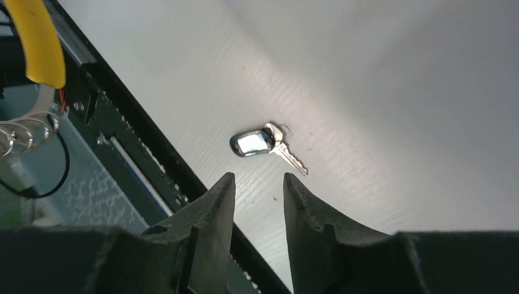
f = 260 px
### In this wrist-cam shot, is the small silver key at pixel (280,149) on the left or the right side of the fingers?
Right, as far as I can tell.

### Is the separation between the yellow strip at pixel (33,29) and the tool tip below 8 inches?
yep

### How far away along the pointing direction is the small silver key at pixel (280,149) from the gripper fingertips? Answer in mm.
56 millimeters ahead.

